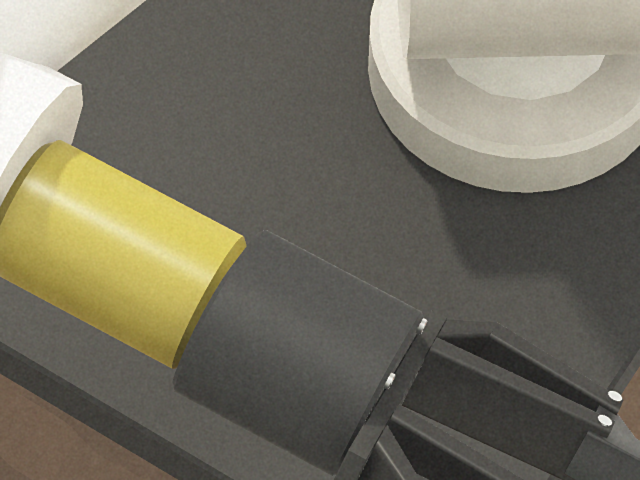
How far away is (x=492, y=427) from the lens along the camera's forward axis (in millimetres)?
737

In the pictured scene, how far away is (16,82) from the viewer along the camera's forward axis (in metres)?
0.71

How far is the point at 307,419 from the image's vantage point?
0.70 meters

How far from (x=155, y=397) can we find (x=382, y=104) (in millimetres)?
171

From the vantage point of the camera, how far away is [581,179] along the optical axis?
3.533ft

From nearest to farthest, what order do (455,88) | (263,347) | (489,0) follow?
1. (263,347)
2. (489,0)
3. (455,88)

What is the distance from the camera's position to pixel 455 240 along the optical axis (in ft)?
3.50

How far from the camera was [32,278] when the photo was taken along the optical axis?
715mm

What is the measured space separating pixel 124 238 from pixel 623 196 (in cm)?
42.1

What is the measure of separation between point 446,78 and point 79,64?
17.1cm

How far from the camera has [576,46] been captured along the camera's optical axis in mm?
1016

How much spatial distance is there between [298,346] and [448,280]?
14.54 inches

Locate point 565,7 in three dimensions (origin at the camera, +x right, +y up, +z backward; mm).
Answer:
(100, 94, -994)

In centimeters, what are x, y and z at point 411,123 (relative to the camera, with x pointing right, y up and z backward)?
(4.0, 5.1, -107.0)

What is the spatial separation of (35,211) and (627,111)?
1.372 ft

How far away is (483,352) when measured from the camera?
0.75 meters

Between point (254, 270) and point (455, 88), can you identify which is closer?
point (254, 270)

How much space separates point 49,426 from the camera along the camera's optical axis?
2.07 meters

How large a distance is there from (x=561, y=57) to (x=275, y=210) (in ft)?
0.47

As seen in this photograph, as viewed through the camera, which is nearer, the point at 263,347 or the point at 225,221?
the point at 263,347

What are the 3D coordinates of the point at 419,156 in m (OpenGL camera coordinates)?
(0.044, 0.037, -1.085)

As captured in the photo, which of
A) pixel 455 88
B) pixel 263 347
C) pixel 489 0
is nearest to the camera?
pixel 263 347

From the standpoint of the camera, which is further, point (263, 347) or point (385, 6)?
point (385, 6)
